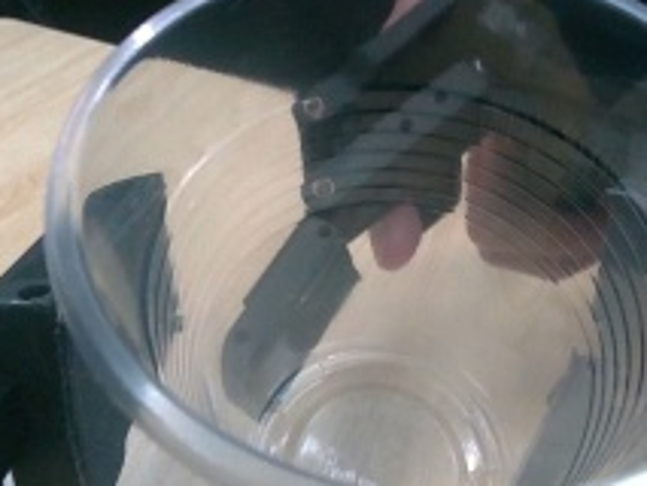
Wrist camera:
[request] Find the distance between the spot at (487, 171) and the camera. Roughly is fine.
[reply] 5 in.
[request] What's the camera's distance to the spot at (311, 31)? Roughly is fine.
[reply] 5 in.
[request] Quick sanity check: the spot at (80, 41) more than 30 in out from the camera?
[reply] Nope.
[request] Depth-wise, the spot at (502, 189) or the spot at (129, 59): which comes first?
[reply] The spot at (129, 59).
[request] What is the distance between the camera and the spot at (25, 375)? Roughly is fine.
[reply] 3 in.
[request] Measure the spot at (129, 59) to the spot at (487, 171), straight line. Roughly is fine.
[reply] 3 in.
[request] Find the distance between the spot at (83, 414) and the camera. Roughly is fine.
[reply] 3 in.
